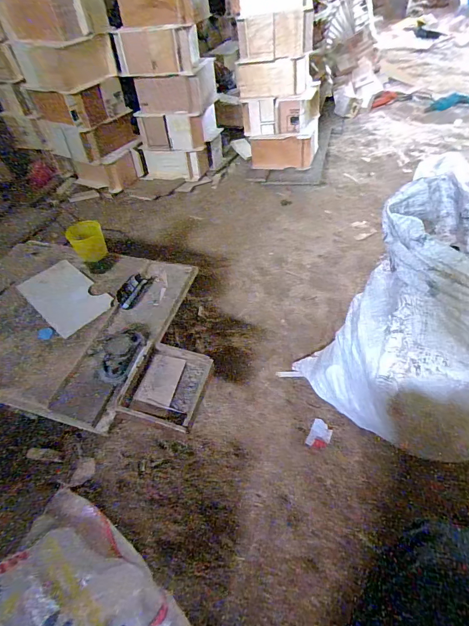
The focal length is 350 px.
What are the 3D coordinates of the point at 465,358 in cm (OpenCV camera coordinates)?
(31.8, 6.2, 49.2)

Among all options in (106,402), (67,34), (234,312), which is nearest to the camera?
(106,402)

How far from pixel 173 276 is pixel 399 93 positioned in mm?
1835

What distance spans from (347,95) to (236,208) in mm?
974

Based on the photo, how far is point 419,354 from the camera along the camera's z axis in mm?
525

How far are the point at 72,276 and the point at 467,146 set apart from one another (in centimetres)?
174.6

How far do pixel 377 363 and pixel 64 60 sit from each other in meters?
1.252

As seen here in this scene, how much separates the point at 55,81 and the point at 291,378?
1148 millimetres

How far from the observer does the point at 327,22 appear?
7.314ft

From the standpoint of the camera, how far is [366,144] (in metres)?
1.606

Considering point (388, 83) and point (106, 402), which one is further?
point (388, 83)

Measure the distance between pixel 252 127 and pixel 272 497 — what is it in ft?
4.061

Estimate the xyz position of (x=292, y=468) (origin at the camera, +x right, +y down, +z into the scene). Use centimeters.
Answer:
(11.7, 31.3, 72.4)

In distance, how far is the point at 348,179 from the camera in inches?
57.38

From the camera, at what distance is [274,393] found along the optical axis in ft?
2.770

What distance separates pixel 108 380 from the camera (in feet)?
2.149

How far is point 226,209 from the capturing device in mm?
1313

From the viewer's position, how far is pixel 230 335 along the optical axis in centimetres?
90.6

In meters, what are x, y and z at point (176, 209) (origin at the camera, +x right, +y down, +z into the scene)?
(-0.215, -0.381, 1.296)

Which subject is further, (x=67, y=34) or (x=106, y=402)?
(x=67, y=34)

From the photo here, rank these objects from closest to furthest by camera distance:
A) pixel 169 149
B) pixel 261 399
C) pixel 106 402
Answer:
1. pixel 106 402
2. pixel 261 399
3. pixel 169 149

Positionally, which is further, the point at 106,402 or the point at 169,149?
the point at 169,149

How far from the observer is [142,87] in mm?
1204
